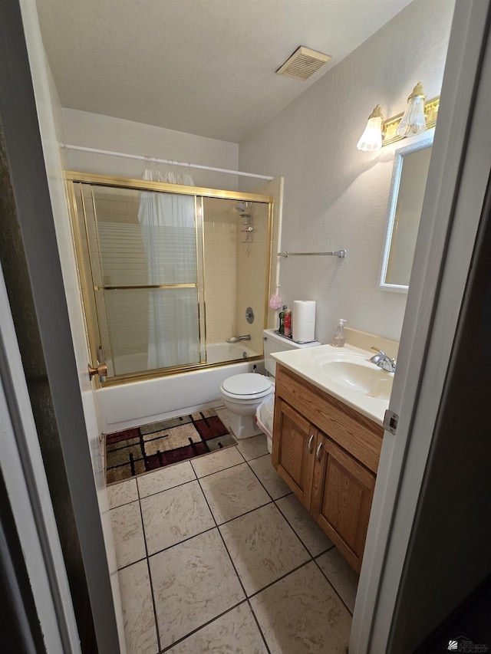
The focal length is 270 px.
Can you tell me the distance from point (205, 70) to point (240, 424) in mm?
2446

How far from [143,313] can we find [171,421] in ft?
3.26

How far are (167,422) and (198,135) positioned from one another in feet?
8.96

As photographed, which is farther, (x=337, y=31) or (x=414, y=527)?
(x=337, y=31)

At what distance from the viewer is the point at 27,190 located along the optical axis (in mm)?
354

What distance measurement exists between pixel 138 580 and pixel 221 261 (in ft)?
8.58

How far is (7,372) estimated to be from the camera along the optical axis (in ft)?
1.00

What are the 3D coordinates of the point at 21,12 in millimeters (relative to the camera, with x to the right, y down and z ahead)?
(-306, -429, 362)

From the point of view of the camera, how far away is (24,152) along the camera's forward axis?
0.35 meters

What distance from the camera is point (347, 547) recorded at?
3.57 ft

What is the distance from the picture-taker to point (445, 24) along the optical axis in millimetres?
1110

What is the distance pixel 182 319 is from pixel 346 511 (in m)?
1.95

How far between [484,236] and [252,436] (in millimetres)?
1952

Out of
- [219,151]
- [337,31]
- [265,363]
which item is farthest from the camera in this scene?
[219,151]

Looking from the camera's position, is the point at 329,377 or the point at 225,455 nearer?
the point at 329,377

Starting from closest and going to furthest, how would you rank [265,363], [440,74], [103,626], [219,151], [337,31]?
[103,626] < [440,74] < [337,31] < [265,363] < [219,151]

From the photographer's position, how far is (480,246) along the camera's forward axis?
51cm

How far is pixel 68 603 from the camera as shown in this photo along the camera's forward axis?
17.1 inches

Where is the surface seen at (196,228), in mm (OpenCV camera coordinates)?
(-440, -894, 2400)

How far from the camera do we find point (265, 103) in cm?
204

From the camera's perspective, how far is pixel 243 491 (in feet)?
5.25

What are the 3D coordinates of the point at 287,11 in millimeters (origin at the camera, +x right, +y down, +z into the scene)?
(202, -1527, 1287)
